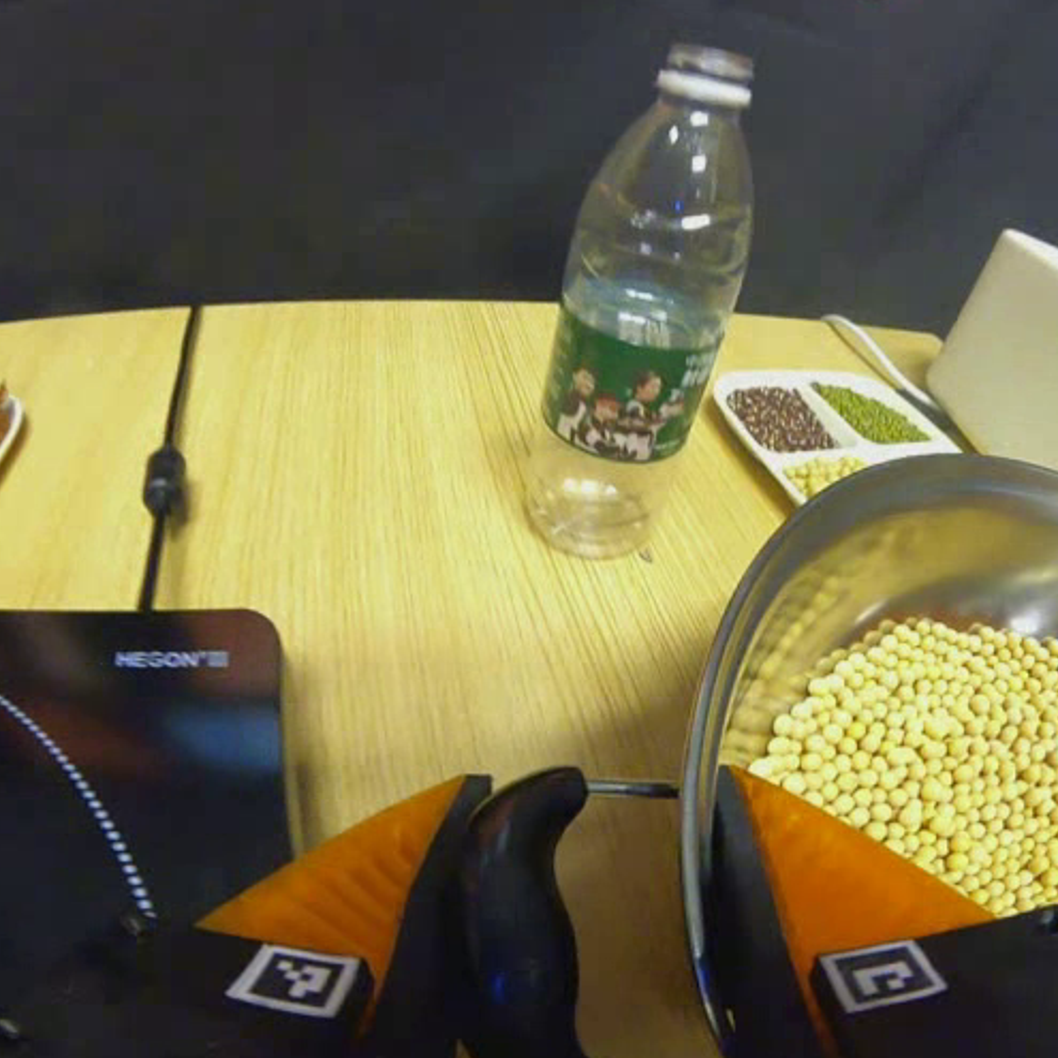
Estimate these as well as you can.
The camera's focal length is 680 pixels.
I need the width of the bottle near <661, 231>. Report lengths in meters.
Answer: About 0.051 meters
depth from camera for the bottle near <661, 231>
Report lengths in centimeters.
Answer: About 17.6 centimeters
